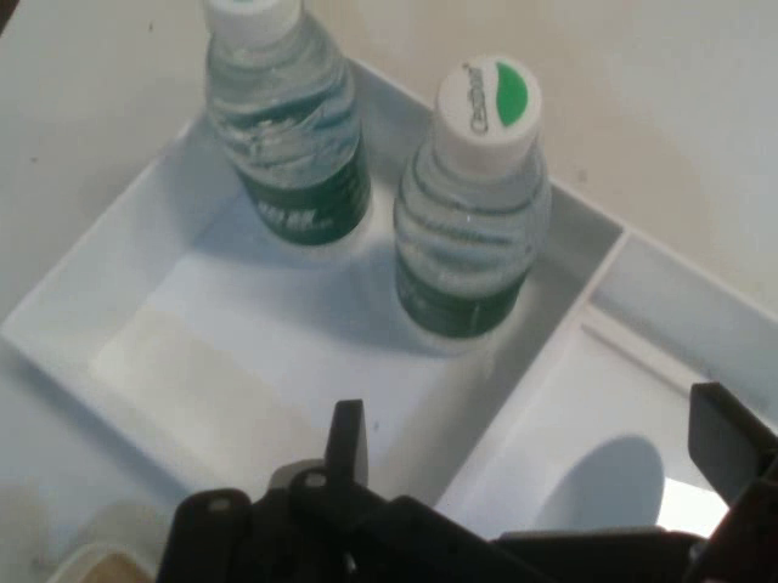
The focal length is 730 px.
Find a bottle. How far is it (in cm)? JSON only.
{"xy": [280, 85], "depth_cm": 27.1}
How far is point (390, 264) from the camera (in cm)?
40.3
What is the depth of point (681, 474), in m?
0.291
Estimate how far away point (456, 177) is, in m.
0.234
